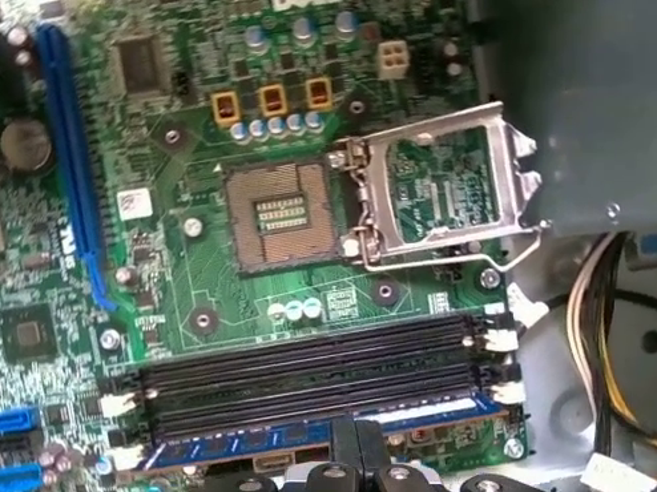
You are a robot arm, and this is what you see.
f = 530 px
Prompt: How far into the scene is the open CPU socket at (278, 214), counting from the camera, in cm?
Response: Depth: 21.3 cm.

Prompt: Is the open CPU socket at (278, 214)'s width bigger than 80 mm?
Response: No.

